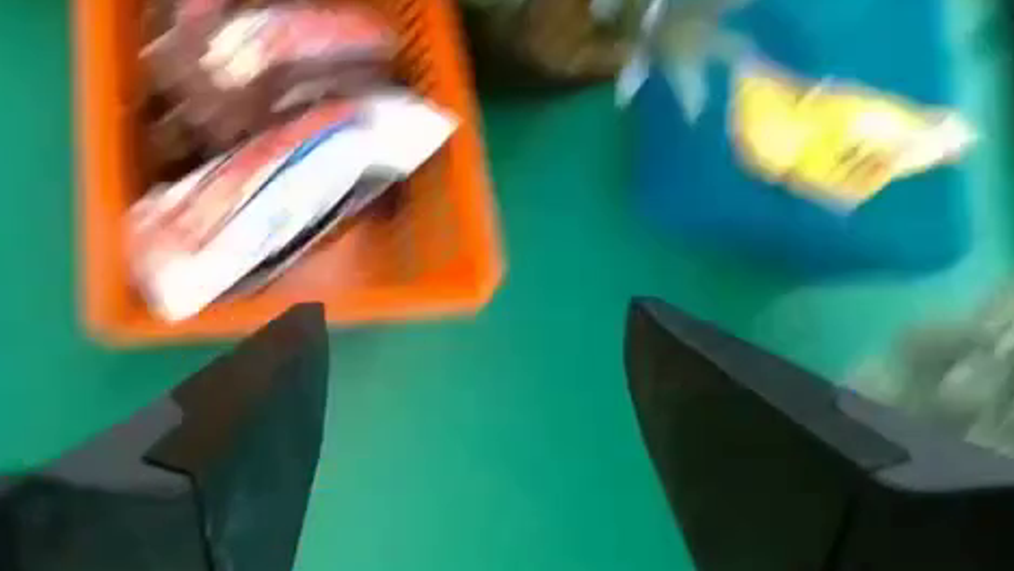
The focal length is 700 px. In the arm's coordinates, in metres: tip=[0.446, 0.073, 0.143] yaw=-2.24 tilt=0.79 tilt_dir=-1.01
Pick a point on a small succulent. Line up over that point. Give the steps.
Small succulent: at (995, 373)
Where the gripper would land: (299, 423)
Error right in the image ≈ 0.219 m
Error up in the image ≈ 0.016 m
Image right, in the arm's axes = (cos(yaw), sin(yaw)) = (cos(-2.24), sin(-2.24)) = (-0.620, -0.784)
Image up, in the arm's axes = (-sin(yaw), cos(yaw)) = (0.784, -0.620)
Move = error right × image right + error up × image up = 0.219 × (-0.620, -0.784) + 0.016 × (0.784, -0.620) = (-0.123, -0.182) m
New position = tip + move = (0.446, 0.073) + (-0.123, -0.182) = (0.323, -0.109) m
Distance to move = √((-0.123)² + (-0.182)²) = 0.220 m
Lined up before moving (within 0.02 m)? 0.220 ≥ 0.02, so no
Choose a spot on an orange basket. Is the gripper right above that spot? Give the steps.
Orange basket: at (409, 267)
Where the gripper would land: (299, 423)
Error right in the image ≈ 0.031 m
Error up in the image ≈ 0.051 m
Image right, in the arm's axes = (cos(yaw), sin(yaw)) = (cos(-2.24), sin(-2.24)) = (-0.620, -0.784)
Image up, in the arm's axes = (-sin(yaw), cos(yaw)) = (0.784, -0.620)
Move = error right × image right + error up × image up = 0.031 × (-0.620, -0.784) + 0.051 × (0.784, -0.620) = (0.021, -0.056) m
New position = tip + move = (0.446, 0.073) + (0.021, -0.056) = (0.467, 0.017) m
Distance to move = √(0.021² + (-0.056)²) = 0.060 m
Lined up (within 0.02 m)? 0.060 ≥ 0.02, so no
